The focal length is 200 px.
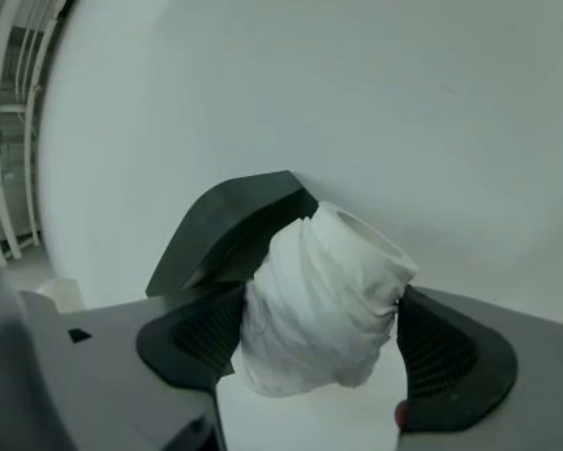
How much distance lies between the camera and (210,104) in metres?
0.163

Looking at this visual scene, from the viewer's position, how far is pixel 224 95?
0.154 meters

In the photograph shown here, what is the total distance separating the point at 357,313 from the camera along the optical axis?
0.225 feet

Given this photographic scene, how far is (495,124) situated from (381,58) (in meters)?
0.106

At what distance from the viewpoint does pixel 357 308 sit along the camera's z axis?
0.224 feet

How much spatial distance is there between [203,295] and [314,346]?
4.7 cm

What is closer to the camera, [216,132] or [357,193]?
[357,193]

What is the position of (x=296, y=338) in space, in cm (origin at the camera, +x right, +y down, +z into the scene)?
(0.5, 4.5, 7.6)

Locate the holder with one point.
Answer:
(237, 223)

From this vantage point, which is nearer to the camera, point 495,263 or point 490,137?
point 490,137

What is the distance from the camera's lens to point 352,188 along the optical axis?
0.144 metres

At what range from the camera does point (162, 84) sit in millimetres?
178

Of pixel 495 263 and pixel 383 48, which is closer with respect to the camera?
pixel 383 48

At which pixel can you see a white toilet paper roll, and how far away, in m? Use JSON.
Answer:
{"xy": [321, 304], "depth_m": 0.070}

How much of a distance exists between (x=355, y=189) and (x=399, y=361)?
22.6 centimetres

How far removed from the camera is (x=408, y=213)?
134 mm

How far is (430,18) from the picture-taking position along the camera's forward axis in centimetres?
6.9

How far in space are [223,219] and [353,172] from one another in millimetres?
103

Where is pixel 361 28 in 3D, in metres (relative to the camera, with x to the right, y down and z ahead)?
(0.055, -0.148, 0.093)
